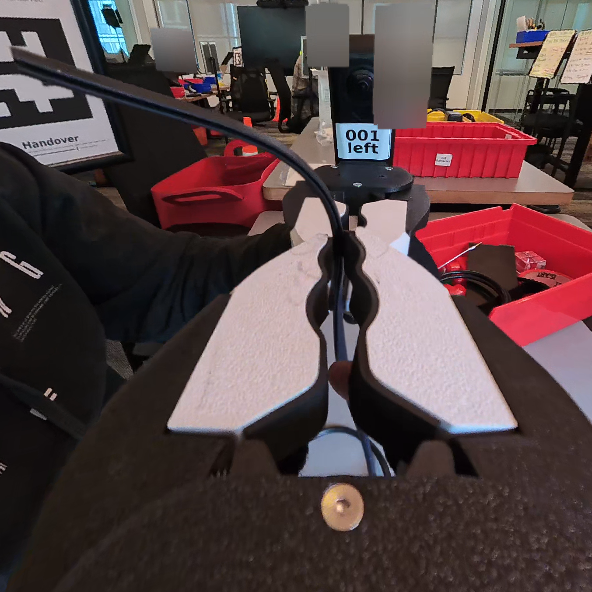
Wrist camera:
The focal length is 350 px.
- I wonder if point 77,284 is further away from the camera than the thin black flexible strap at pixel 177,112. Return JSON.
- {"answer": true}
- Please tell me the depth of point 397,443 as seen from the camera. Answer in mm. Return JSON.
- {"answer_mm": 72}
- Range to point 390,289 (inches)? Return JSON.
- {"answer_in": 3.7}
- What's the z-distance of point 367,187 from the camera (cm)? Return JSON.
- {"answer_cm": 21.6}
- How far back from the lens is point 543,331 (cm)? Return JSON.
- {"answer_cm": 42.7}
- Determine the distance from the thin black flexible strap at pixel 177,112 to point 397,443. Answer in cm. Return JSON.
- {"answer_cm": 9.2}
